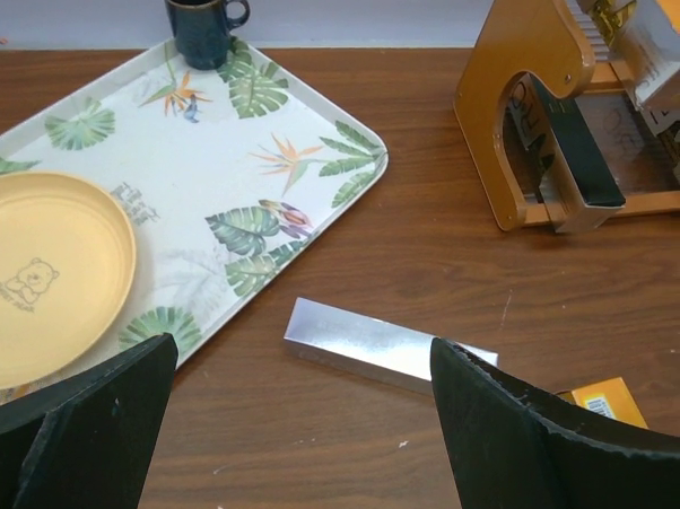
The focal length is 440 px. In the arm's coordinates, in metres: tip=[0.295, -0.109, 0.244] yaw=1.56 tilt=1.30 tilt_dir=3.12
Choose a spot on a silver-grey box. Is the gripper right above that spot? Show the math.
Silver-grey box: at (388, 352)
Going straight down, the gripper lands at: (296, 432)
Gap right in the picture ≈ 0.069 m
Gap up in the picture ≈ 0.055 m
Picture right, in the arm's axes = (cos(yaw), sin(yaw)) = (cos(1.56), sin(1.56)) = (0.011, 1.000)
Picture up, in the arm's axes = (-sin(yaw), cos(yaw)) = (-1.000, 0.011)
Move = gap right × picture right + gap up × picture up = 0.069 × (0.011, 1.000) + 0.055 × (-1.000, 0.011) = (-0.054, 0.070) m
Goal = tip + move = (0.295, -0.109) + (-0.054, 0.070) = (0.241, -0.039) m
Length of the move = √((-0.054)² + 0.070²) = 0.088 m
Lined up (within 0.02 m)? 0.088 ≥ 0.02, so no
